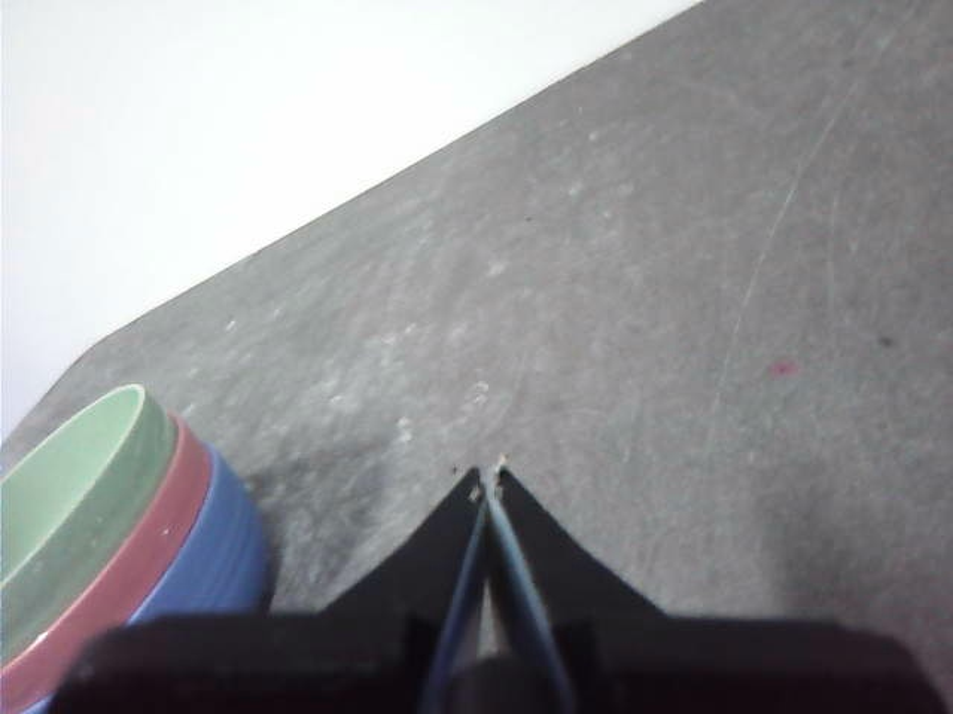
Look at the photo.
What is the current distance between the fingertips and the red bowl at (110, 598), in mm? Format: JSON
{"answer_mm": 191}
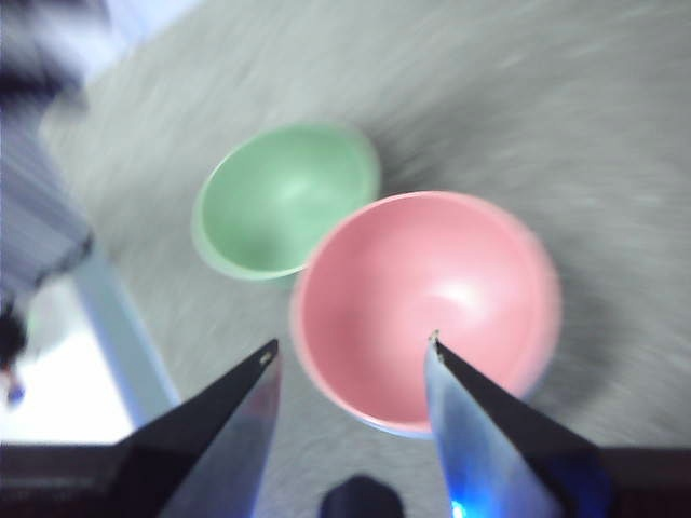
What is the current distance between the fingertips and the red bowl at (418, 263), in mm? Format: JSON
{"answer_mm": 230}
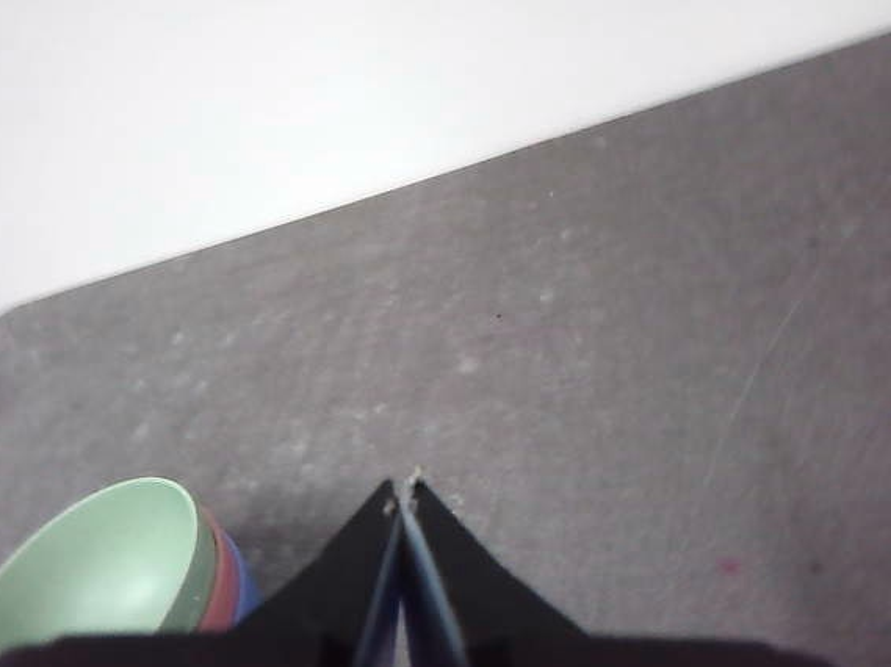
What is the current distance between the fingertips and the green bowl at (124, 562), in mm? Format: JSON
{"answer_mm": 351}
